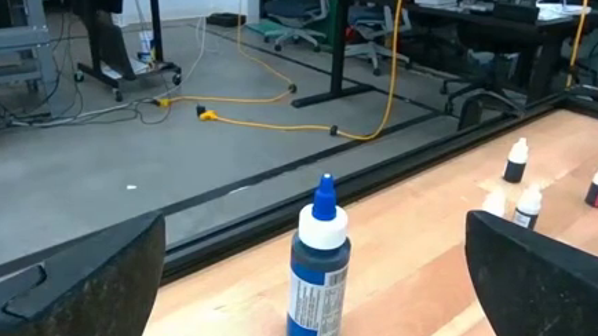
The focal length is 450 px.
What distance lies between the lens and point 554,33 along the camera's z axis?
6.358 ft

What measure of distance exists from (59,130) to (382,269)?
251.7cm

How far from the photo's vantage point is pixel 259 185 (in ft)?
6.67

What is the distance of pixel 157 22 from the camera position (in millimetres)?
3034

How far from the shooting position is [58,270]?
0.07 metres

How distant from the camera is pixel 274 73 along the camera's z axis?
11.460 feet

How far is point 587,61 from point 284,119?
1.84 metres

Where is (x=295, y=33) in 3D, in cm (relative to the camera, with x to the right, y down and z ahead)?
(-3.5, -115.8, 381.5)

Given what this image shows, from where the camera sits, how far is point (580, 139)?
613 millimetres

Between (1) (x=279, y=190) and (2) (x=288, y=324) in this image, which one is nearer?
(2) (x=288, y=324)

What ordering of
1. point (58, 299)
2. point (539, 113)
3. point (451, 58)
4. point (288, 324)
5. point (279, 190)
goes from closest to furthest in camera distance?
point (58, 299)
point (288, 324)
point (539, 113)
point (279, 190)
point (451, 58)

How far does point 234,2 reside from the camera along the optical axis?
15.302 feet

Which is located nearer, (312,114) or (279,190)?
(279,190)

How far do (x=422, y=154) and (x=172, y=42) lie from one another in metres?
3.98

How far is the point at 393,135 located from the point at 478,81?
1265 millimetres

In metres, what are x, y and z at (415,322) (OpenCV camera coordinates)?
(0.079, 0.106, 0.313)

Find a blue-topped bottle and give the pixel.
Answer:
(317,267)

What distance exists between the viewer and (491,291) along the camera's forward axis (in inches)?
3.84
